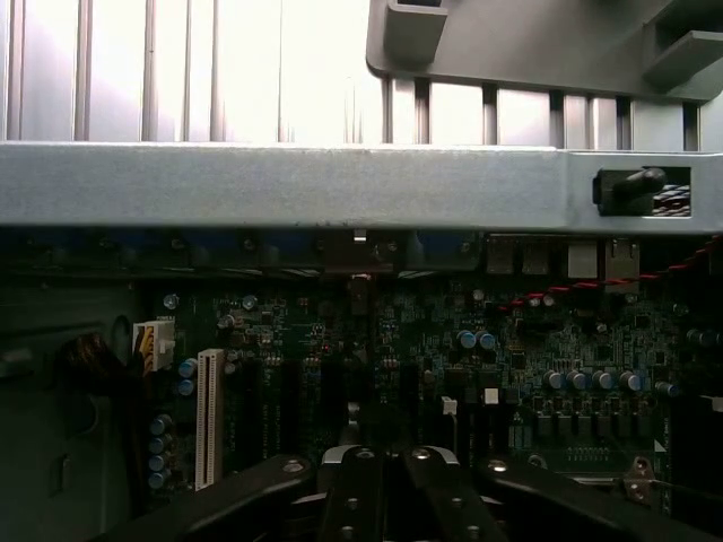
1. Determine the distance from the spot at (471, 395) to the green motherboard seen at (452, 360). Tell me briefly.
Close to 2.2 centimetres.
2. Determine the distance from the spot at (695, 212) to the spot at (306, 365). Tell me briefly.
Close to 18.4 centimetres.
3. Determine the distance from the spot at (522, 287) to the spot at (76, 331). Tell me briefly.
Close to 20.9 centimetres.
